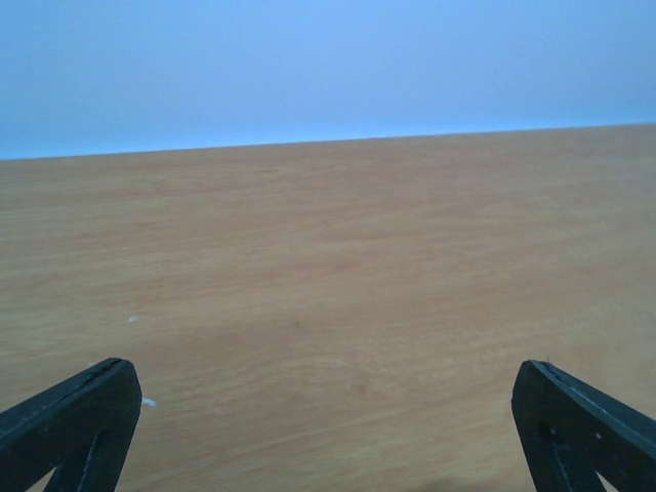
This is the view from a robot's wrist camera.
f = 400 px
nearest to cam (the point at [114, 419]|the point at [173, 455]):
the point at [114, 419]
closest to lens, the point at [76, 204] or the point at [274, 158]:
the point at [76, 204]
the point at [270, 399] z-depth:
208 millimeters
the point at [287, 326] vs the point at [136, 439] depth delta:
61 millimeters
